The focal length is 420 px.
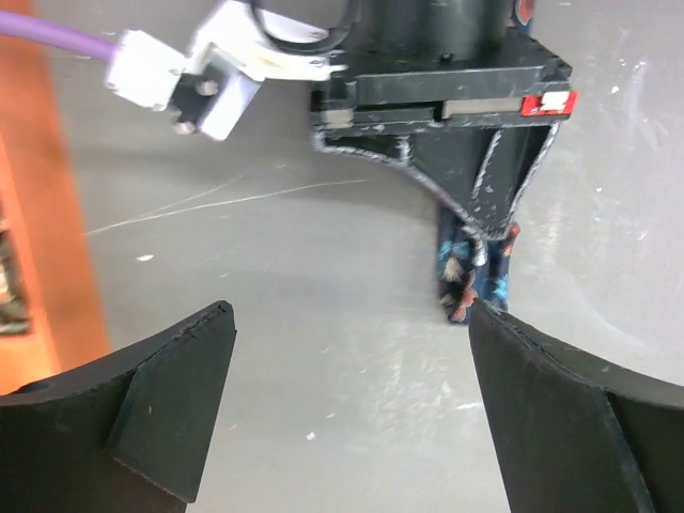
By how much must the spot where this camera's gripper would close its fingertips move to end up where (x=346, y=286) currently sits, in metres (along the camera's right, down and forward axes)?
(-0.001, -0.001, 0.112)

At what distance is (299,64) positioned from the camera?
15.3cm

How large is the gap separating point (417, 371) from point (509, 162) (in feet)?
0.47

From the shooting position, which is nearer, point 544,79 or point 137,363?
point 137,363

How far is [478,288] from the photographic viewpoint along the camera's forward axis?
9.40 inches

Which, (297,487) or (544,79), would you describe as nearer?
(544,79)

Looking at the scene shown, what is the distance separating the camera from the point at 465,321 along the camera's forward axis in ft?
0.84

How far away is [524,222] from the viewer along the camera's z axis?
0.806 feet

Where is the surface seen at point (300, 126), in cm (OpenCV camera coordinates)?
(-2.7, -7.6, 24.3)

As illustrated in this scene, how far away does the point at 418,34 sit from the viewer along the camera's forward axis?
14.6 cm

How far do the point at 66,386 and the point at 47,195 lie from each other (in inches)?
8.35

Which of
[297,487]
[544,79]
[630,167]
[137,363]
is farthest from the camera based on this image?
[297,487]

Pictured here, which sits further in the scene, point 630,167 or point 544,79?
point 630,167

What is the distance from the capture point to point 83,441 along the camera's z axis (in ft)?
0.22

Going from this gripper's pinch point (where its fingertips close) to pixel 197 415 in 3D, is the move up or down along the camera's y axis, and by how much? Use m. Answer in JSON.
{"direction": "down", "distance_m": 0.025}

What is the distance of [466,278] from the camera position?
24.2 centimetres

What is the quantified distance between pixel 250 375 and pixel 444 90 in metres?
0.21

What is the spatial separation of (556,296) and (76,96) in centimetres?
31.3

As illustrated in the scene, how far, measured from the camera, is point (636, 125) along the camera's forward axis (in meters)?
0.23

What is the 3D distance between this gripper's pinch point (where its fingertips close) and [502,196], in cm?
10.6

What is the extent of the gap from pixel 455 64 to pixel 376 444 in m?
0.24

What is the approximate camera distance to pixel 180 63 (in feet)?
0.51

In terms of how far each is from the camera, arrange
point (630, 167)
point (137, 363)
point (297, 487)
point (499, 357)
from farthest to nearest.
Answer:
point (297, 487), point (630, 167), point (499, 357), point (137, 363)

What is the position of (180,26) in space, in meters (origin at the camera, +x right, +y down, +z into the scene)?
(-0.095, -0.131, 0.234)

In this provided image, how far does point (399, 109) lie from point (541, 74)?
5.0 cm

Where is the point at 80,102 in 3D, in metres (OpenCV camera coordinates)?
(-0.159, -0.093, 0.247)

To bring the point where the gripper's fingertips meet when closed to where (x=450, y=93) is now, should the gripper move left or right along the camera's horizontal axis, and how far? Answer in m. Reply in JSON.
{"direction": "right", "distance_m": 0.035}
